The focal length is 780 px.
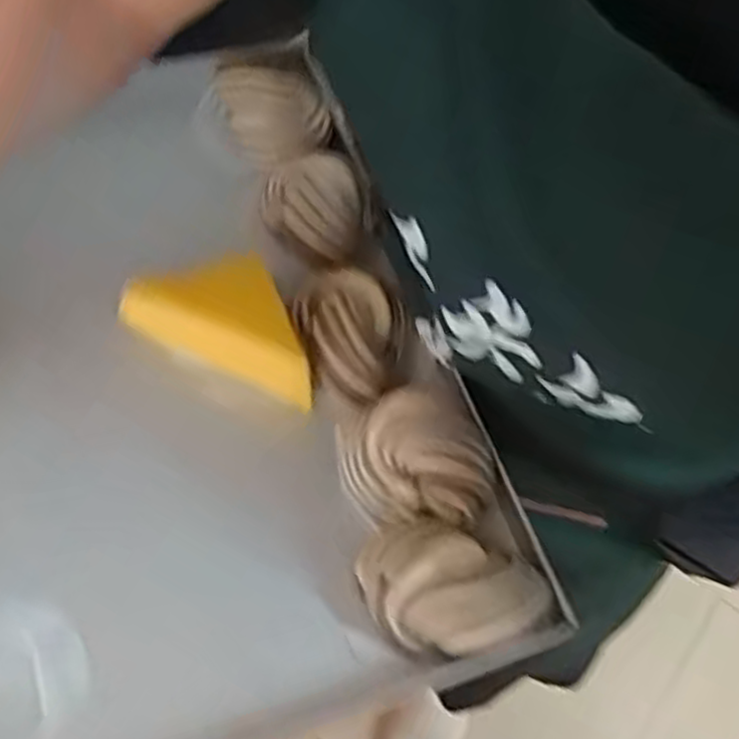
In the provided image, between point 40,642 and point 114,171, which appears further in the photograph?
point 114,171

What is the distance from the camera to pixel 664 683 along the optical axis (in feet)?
4.076

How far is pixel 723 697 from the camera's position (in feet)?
4.039

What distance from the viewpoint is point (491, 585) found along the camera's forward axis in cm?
38.5

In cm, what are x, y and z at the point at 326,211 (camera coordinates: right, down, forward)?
(-2.7, -9.9, 48.9)

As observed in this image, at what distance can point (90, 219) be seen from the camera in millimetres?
500

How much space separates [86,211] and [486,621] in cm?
34.8

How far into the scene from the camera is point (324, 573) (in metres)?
0.443

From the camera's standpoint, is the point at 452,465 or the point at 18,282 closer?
the point at 452,465

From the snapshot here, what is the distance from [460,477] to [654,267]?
186 millimetres

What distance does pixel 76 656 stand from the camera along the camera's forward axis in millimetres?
396

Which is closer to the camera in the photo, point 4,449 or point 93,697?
point 93,697

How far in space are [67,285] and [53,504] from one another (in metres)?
0.141

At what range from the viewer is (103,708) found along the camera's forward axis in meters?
0.382

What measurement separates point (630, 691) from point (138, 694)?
1.057m

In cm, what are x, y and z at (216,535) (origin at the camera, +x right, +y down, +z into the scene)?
(-8.9, 9.6, 45.1)

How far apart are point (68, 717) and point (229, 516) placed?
0.131 m

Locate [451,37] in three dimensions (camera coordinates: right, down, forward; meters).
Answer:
(0.030, -0.120, 0.280)

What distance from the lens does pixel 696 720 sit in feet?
4.009

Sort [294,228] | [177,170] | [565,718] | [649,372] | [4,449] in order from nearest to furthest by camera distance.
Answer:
1. [649,372]
2. [4,449]
3. [294,228]
4. [177,170]
5. [565,718]

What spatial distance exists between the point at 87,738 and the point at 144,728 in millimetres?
27

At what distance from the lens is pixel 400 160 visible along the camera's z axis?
0.317 metres

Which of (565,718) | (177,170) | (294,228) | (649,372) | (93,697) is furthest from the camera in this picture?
(565,718)
